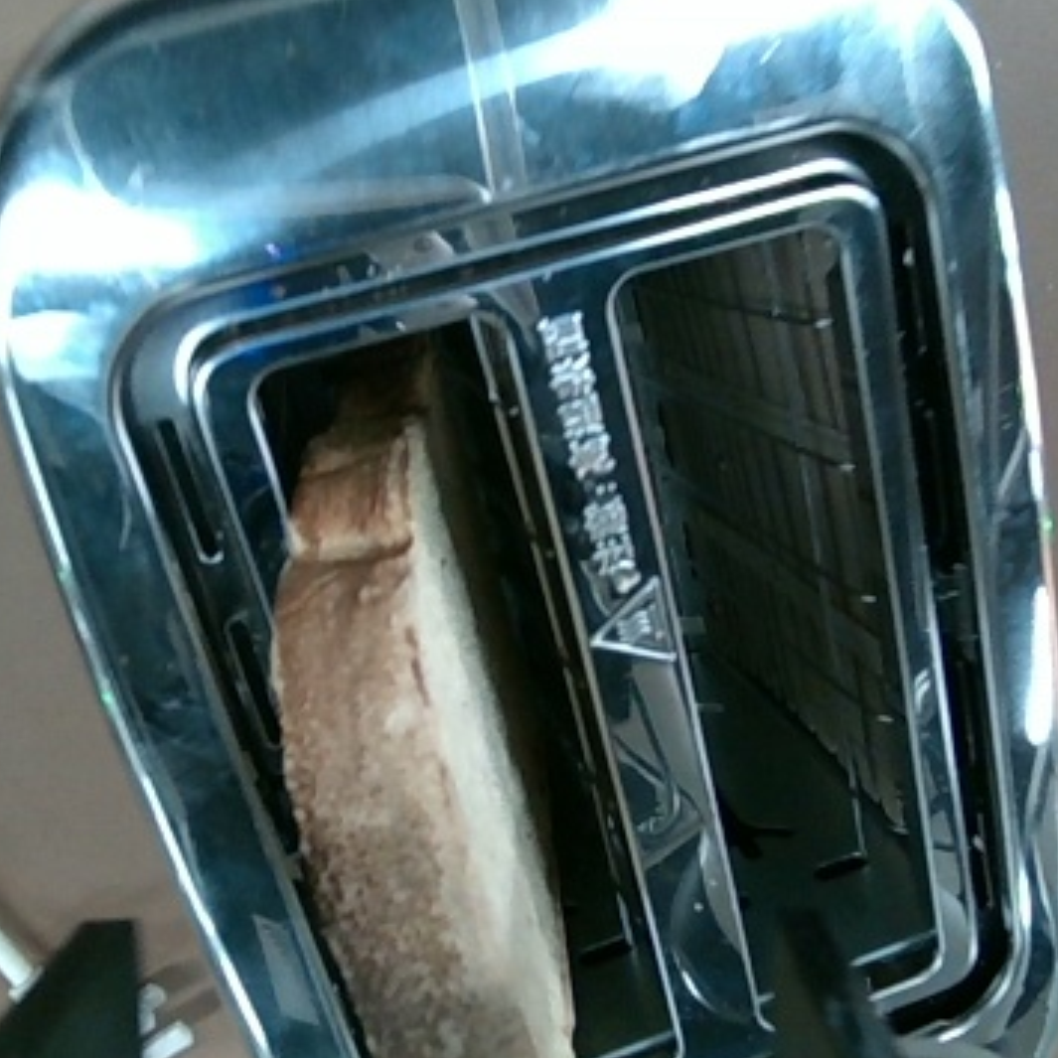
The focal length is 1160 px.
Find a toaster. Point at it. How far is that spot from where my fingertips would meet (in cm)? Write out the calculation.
Where the fingertips would meet: at (461, 950), depth: about 16.4 cm
Toaster: at (627, 126), depth: about 15.3 cm
Ahead = object depth - fingertip depth = 15.3 - 16.4 = -1.1 cm
Right of the fingertips: about 2.3 cm
Down from the fingertips: about -11.4 cm
Straight-line distance = sqrt(ahead^2 + right^2 + down^2) = sqrt((-1.1)^2 + 2.3^2 + (-11.4)^2) = 11.7 cm
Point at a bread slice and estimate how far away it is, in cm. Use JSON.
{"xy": [400, 716], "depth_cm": 13.2}
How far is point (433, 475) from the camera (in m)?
0.182
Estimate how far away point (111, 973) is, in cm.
14.4
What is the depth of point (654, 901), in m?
0.194
